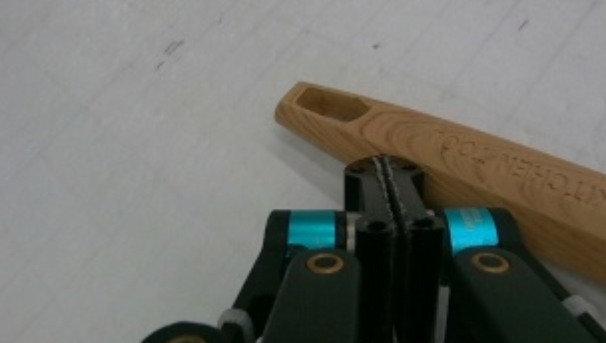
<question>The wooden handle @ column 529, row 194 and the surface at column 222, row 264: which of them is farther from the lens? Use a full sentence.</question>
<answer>Between the wooden handle @ column 529, row 194 and the surface at column 222, row 264, the one lying at greater depth is the surface at column 222, row 264.</answer>
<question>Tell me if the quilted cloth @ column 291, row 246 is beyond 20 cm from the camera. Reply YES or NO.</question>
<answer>There isn't a quilted cloth in this view.</answer>
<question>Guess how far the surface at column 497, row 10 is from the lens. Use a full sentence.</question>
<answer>The surface at column 497, row 10 sits 12.8 cm from the camera.</answer>
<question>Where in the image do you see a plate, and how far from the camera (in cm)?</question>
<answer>I can't tell, because I don't see any plate.</answer>
